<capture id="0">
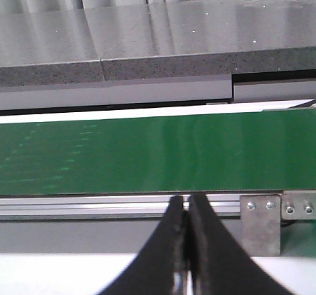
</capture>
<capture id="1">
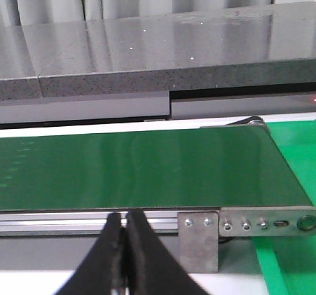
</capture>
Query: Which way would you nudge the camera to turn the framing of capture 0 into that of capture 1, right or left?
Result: right
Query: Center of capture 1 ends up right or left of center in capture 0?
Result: right
